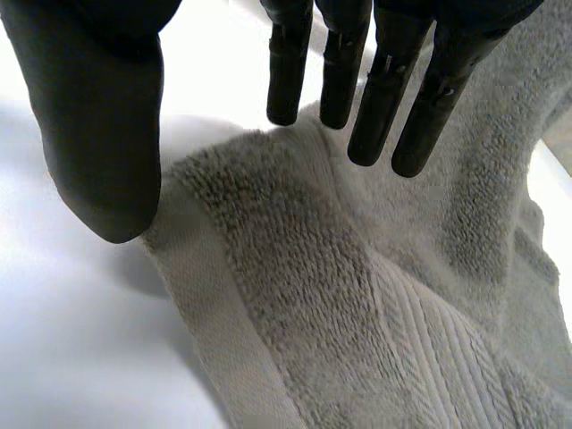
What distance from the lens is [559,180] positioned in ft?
2.116
